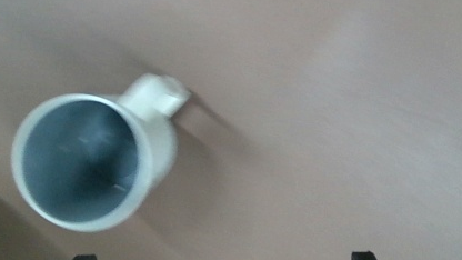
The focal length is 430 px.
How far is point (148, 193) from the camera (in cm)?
35.4
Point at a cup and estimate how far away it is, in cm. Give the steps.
Pixel: (90, 156)
Edges: (14, 179), (176, 139)
Apparent size = √((176 − 14)² + (179 − 139)²) = 167 px
Physical size ≈ 12.0 cm
Distance from the camera = focal length × physical size ÷ apparent size = 430 × 12.0 ÷ 167 = 30.9 cm
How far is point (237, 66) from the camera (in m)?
0.348
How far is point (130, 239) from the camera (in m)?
0.356
